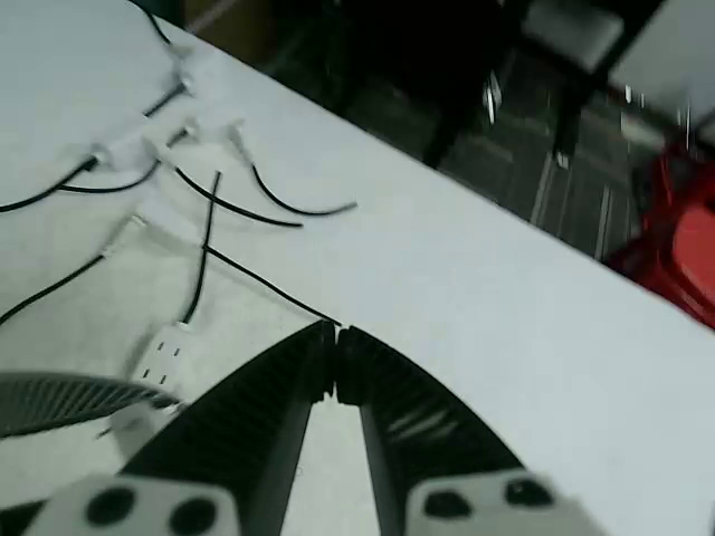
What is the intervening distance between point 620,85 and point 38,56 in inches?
86.45

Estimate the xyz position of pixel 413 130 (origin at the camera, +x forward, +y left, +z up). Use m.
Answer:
(1.731, -0.210, 0.449)

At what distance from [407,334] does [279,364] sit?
344mm

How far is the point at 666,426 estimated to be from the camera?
1.517ft

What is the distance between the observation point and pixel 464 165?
176.2 centimetres

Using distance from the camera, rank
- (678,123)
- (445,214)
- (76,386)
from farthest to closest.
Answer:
(678,123) > (445,214) > (76,386)

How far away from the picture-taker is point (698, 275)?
110.7 centimetres

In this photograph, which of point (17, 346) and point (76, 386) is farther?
point (17, 346)

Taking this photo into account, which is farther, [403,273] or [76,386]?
[403,273]

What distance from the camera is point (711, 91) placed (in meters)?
1.909

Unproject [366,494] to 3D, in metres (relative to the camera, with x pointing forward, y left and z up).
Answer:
(0.370, -0.011, -0.169)

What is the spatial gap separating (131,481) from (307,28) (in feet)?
6.667

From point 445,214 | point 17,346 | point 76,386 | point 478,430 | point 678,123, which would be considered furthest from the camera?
point 678,123

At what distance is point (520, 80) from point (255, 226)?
1.963m

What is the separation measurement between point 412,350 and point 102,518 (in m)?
0.382

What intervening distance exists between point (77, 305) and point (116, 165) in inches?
5.32

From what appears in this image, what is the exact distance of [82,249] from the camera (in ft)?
1.364

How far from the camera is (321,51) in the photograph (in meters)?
1.838

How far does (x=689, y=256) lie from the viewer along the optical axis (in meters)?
1.132

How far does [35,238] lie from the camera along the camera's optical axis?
16.16 inches

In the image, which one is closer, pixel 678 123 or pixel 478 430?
pixel 478 430

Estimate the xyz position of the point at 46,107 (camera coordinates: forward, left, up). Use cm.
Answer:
(48.0, 28.9, 14.5)

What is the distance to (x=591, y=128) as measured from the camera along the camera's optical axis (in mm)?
2066
